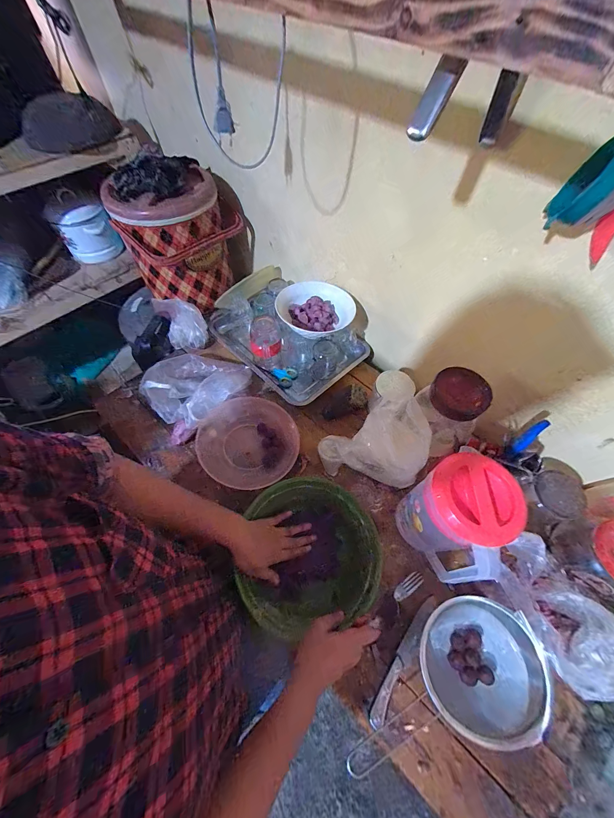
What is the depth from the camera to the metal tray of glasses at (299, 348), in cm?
80.7
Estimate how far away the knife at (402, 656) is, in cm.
49.5
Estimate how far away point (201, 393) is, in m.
0.663
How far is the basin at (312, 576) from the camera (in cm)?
52.8
